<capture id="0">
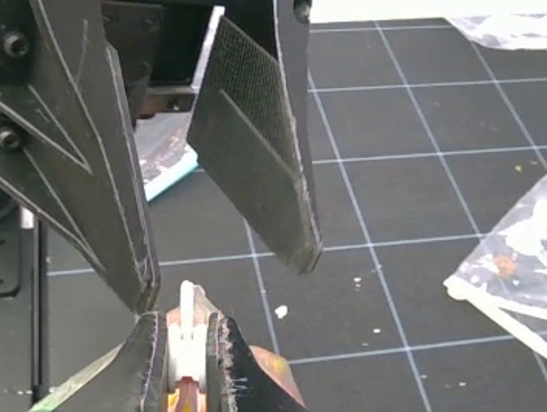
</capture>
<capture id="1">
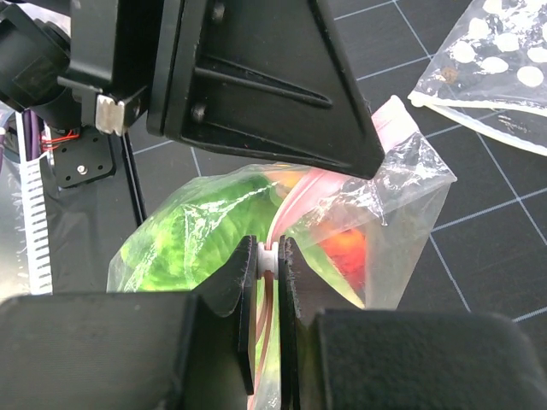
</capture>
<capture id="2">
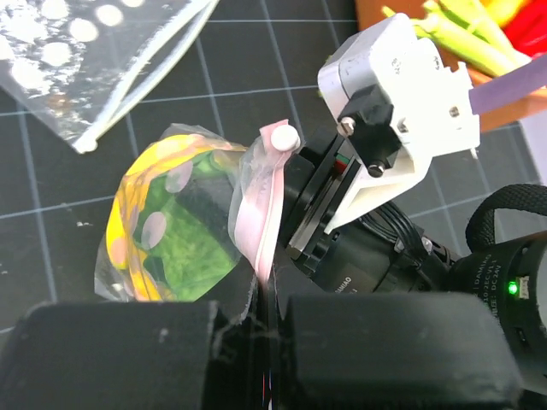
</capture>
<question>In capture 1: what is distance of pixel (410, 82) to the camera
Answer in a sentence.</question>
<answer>I'd say 0.415m.</answer>
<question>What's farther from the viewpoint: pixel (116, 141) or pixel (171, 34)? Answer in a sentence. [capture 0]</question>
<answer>That's pixel (171, 34).</answer>
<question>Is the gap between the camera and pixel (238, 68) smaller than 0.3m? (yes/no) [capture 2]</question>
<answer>No.</answer>
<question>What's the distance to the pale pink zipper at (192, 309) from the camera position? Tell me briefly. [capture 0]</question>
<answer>Maybe 0.141m.</answer>
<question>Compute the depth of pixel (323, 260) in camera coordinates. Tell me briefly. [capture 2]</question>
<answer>Estimated at 0.165m.</answer>
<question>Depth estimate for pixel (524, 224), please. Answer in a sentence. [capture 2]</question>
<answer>It's about 0.567m away.</answer>
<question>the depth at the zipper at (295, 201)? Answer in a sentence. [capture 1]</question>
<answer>It's roughly 0.146m from the lens.</answer>
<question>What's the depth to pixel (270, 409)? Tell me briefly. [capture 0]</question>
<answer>Roughly 0.084m.</answer>
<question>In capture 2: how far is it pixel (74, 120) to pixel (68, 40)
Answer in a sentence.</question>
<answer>The distance is about 0.098m.</answer>
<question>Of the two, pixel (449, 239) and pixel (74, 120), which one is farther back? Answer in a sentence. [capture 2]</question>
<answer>Pixel (449, 239) is further away.</answer>
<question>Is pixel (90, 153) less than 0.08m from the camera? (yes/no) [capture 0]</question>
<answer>No.</answer>
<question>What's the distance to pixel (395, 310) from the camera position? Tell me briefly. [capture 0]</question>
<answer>Around 0.524m.</answer>
